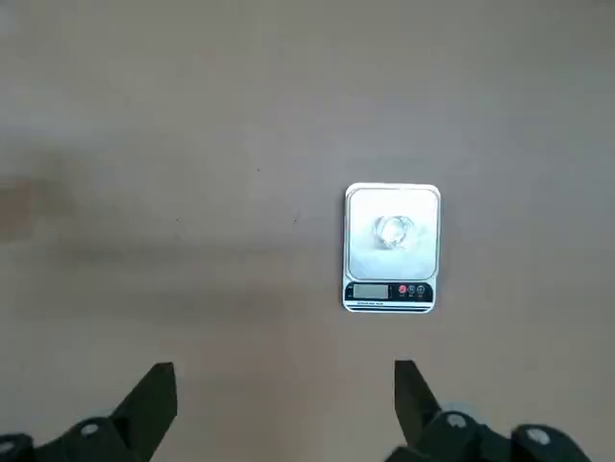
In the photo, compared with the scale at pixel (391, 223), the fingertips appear lower.
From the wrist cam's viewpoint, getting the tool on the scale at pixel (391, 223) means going up.
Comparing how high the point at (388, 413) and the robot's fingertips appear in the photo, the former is lower.
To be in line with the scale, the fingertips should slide 0.132 meters right.
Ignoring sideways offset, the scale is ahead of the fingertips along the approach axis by 0.412 meters.
